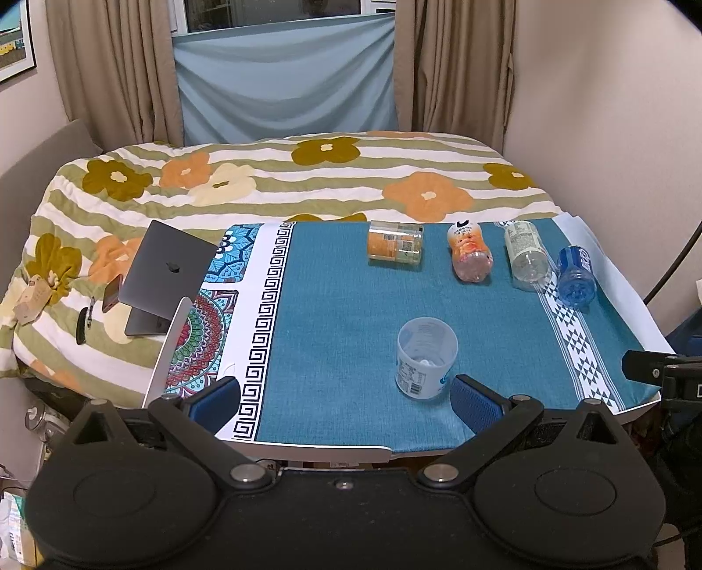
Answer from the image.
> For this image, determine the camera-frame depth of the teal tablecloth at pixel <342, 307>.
44.9 centimetres
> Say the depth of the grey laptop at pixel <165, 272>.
69.5 centimetres
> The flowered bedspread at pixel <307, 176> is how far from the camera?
107.5 centimetres
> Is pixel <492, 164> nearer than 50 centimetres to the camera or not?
No
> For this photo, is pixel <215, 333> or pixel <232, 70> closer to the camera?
Pixel <215, 333>
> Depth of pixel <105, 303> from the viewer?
71.8 centimetres
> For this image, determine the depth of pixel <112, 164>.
103.2 centimetres
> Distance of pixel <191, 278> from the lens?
74.6 centimetres
